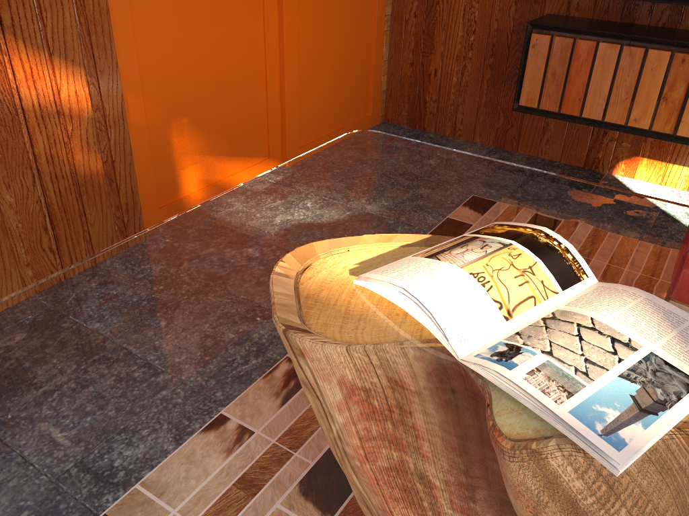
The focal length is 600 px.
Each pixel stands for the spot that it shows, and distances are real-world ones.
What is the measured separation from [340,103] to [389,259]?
7.59 ft

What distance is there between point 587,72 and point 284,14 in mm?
1295

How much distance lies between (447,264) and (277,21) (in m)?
2.01

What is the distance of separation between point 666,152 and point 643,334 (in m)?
2.37

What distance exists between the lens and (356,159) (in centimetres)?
129

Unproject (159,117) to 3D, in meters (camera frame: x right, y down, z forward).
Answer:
(-0.67, -0.51, 2.17)

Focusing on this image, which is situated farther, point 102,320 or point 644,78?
point 644,78

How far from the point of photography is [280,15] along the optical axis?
8.24 ft

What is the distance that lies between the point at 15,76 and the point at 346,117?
182 centimetres

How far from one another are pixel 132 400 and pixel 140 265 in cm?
29

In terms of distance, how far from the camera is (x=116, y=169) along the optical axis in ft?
6.61

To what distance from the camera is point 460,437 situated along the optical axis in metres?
0.62

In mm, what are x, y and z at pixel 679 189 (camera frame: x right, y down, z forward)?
(1567, -322, 2788)

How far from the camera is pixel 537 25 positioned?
2.56 meters

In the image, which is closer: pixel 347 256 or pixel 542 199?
pixel 347 256

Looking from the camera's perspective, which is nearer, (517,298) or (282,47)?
(517,298)

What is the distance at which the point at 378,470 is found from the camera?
58cm

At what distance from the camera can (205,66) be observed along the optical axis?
89.8 inches

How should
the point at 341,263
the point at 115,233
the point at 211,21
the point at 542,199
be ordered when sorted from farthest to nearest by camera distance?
the point at 211,21
the point at 115,233
the point at 542,199
the point at 341,263

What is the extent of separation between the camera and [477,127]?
127 inches

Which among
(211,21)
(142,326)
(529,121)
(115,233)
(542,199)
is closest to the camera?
(142,326)

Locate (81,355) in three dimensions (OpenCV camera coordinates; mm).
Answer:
(-316, 117, 718)

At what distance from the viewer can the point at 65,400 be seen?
652mm
